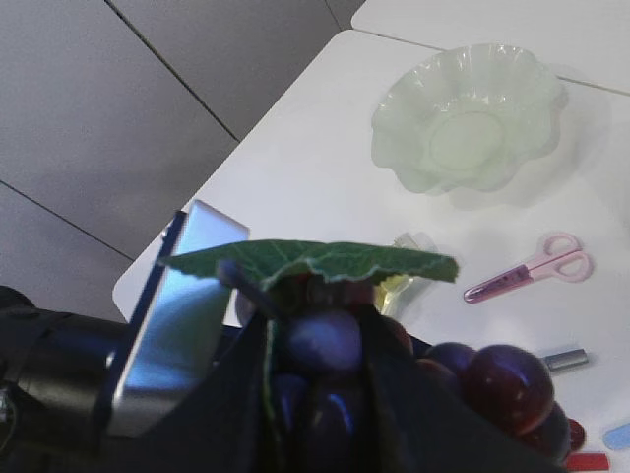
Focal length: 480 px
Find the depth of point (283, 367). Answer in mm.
Roughly 99 millimeters from the viewpoint.
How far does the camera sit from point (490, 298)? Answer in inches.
Estimated at 19.7 inches.
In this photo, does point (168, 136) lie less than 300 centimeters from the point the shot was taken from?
Yes
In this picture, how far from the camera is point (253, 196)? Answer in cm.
That's 76.4 centimeters.
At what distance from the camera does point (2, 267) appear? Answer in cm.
About 103.2 centimeters.
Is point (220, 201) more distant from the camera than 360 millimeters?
Yes
